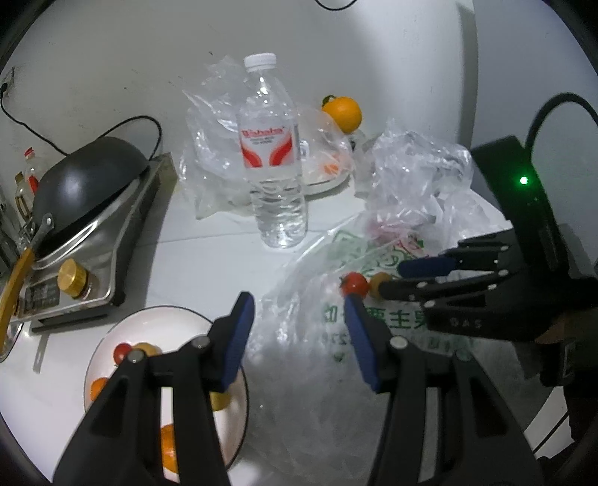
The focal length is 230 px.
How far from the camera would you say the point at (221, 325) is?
About 8.9 centimeters
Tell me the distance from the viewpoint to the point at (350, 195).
About 38.3 centimeters
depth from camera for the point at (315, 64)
About 44.0 centimeters
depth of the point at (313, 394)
About 15.3 centimeters
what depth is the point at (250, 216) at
About 35.4 centimeters
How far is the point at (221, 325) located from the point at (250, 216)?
About 27.9 centimeters
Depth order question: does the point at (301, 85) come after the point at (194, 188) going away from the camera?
Yep
